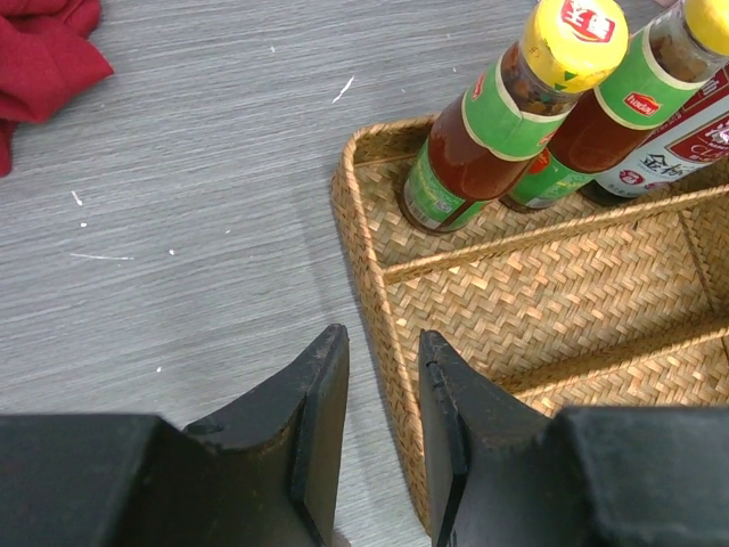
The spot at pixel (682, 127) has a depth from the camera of twenty-four centimetres.
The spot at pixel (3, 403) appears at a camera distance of twenty-nine centimetres.
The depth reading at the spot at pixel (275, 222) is thirty-three centimetres.
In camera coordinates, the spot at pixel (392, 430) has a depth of thirty-one centimetres.
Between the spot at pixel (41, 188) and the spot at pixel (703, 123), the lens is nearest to the spot at pixel (703, 123).
